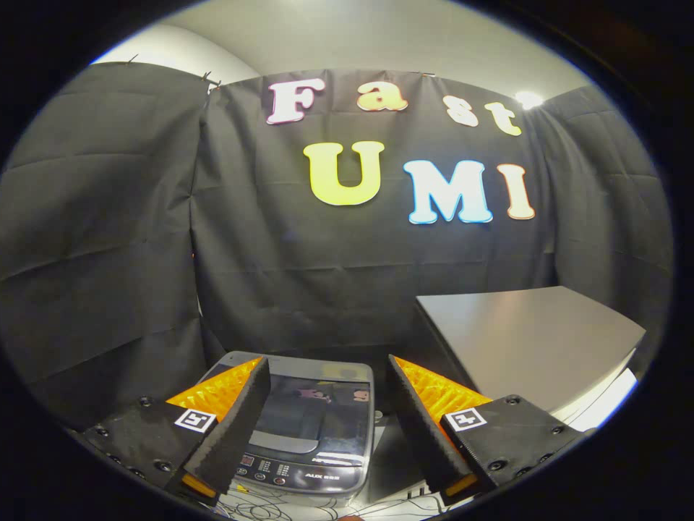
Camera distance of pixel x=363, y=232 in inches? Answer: 36.7 inches
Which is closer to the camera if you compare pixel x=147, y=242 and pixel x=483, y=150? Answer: pixel x=147, y=242
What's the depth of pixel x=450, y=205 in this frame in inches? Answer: 34.3 inches
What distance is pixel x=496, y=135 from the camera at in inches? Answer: 31.8 inches
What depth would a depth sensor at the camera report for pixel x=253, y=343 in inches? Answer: 35.5 inches
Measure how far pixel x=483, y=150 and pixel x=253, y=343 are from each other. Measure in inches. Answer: 55.8 inches
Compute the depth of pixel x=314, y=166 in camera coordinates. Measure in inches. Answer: 35.4 inches
